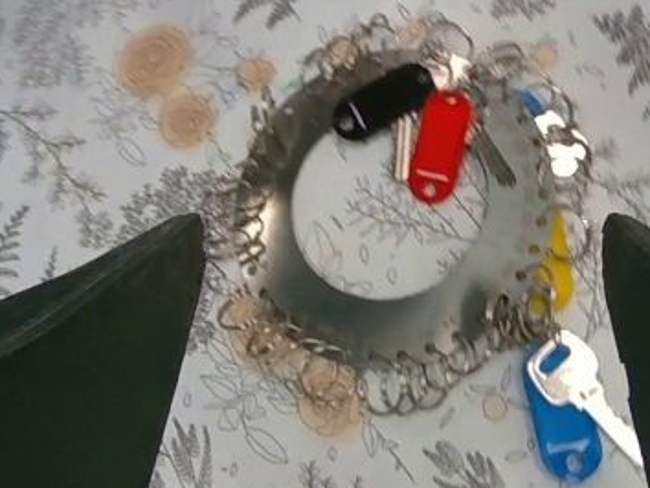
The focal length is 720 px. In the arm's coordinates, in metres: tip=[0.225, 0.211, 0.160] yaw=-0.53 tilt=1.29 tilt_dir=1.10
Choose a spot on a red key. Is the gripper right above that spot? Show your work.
Red key: pixel (445, 125)
Where the gripper would land: (473, 333)
Error right in the picture ≈ -0.008 m
Error up in the picture ≈ 0.085 m
Picture right, in the arm's axes = (cos(yaw), sin(yaw)) = (cos(-0.53), sin(-0.53)) = (0.863, -0.506)
Picture up, in the arm's axes = (-sin(yaw), cos(yaw)) = (0.506, 0.863)
Move = error right × picture right + error up × picture up = -0.008 × (0.863, -0.506) + 0.085 × (0.506, 0.863) = (0.036, 0.077) m
Goal = tip + move = (0.225, 0.211) + (0.036, 0.077) = (0.261, 0.288) m
Length of the move = √(0.036² + 0.077²) = 0.085 m
Lined up (within 0.02 m)? 0.085 ≥ 0.02, so no
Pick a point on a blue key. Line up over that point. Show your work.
Blue key: pixel (566, 432)
Where the gripper would land: (473, 333)
Error right in the picture ≈ 0.032 m
Error up in the picture ≈ -0.035 m
Picture right, in the arm's axes = (cos(yaw), sin(yaw)) = (cos(-0.53), sin(-0.53)) = (0.863, -0.506)
Picture up, in the arm's axes = (-sin(yaw), cos(yaw)) = (0.506, 0.863)
Move = error right × picture right + error up × picture up = 0.032 × (0.863, -0.506) + (-0.035) × (0.506, 0.863) = (0.010, -0.046) m
Goal = tip + move = (0.225, 0.211) + (0.010, -0.046) = (0.235, 0.165) m
Length of the move = √(0.010² + (-0.046)²) = 0.047 m
Lined up already (within 0.02 m)? 0.047 ≥ 0.02, so no
